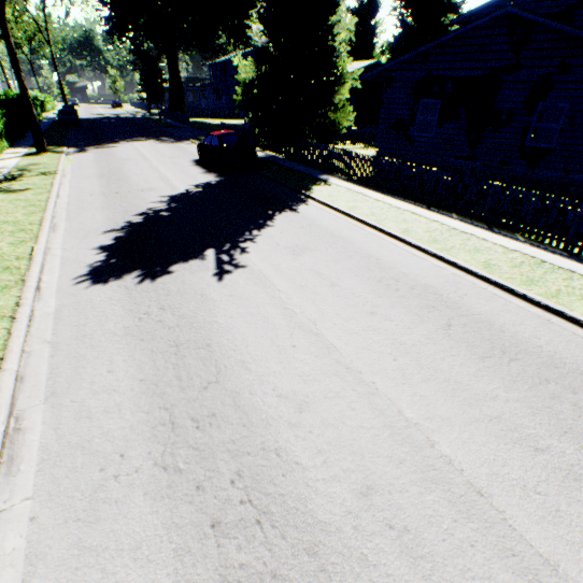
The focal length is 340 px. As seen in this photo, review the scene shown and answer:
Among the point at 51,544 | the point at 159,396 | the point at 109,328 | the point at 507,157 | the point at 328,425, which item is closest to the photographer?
the point at 51,544

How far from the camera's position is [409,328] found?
6.01 meters

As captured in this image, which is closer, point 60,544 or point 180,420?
point 60,544

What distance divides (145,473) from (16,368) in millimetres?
2762

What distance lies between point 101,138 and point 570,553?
35.5 m

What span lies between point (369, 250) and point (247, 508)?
7149 millimetres

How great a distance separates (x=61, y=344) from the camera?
537 cm

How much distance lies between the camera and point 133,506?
128 inches

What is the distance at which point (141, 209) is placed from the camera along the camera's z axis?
11781mm

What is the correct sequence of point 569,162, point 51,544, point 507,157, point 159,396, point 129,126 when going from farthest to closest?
point 129,126, point 507,157, point 569,162, point 159,396, point 51,544

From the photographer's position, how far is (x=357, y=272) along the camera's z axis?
7.93m

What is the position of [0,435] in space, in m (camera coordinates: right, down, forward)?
(-3.28, 1.62, 3.82)

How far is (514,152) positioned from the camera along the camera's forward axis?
1519 cm

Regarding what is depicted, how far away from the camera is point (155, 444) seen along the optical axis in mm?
3856

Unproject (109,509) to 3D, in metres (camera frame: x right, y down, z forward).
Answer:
(-1.75, 2.09, 3.23)

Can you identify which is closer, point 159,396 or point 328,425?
point 328,425

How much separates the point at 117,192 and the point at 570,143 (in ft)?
59.3

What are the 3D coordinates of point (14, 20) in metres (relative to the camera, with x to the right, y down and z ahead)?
(-44.31, -43.19, 55.95)

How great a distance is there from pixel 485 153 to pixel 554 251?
8727 millimetres

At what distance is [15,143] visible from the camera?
79.7 feet

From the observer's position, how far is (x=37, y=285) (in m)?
6.94

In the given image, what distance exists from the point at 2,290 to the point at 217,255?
14.1 ft

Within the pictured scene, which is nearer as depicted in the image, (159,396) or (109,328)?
(159,396)
